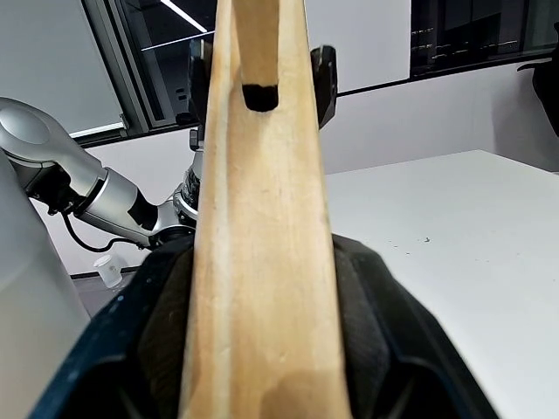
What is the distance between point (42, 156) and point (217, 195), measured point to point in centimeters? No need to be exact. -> 31cm.
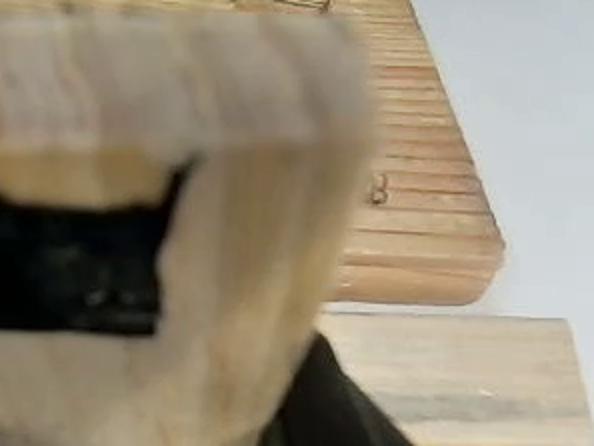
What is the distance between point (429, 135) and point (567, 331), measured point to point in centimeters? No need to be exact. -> 6cm.
